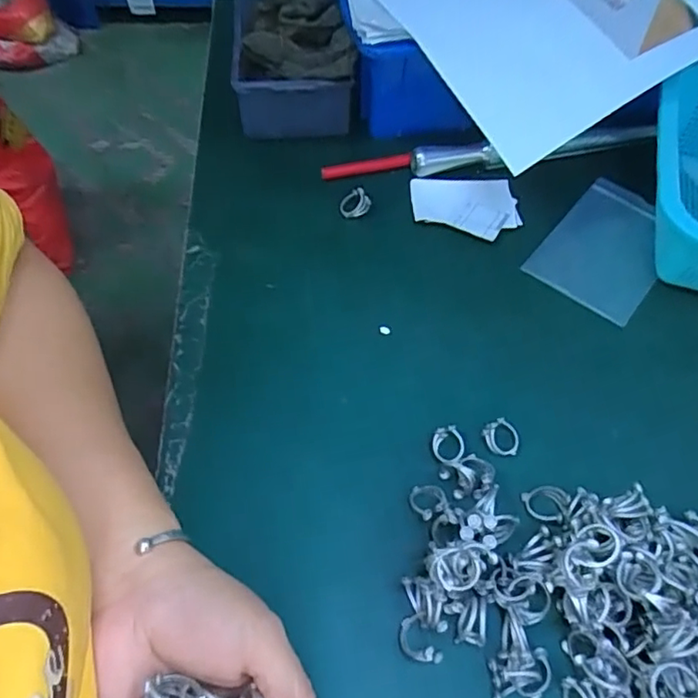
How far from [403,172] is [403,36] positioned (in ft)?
0.312

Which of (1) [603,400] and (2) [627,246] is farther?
(2) [627,246]

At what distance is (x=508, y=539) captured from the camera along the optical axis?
31.4 cm

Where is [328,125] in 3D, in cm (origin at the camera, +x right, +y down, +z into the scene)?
(-1.8, -19.5, 50.8)

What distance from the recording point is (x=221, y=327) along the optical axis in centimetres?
40.1

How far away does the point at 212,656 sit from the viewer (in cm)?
22.7

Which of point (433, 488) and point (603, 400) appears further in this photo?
point (603, 400)

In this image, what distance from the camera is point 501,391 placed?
36.6 cm

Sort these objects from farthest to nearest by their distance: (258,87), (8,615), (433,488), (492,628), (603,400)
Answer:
(258,87), (603,400), (433,488), (492,628), (8,615)

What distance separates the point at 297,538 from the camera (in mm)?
318

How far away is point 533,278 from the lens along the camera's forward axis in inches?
16.32

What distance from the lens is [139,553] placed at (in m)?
0.245

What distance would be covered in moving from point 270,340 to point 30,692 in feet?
0.828

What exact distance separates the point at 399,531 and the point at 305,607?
0.064 m

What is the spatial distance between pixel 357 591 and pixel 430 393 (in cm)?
12.8

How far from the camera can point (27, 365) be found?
0.272 m

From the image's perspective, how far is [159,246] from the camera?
5.121 feet

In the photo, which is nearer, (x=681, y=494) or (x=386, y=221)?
(x=681, y=494)

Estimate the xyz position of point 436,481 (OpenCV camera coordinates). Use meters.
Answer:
(0.051, 0.077, 0.334)

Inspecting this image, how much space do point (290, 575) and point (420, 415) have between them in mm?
122

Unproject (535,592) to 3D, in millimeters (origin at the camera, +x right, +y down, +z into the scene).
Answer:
(95, 124, 292)

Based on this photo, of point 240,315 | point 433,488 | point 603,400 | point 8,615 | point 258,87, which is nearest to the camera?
point 8,615

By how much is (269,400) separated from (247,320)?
0.226 ft
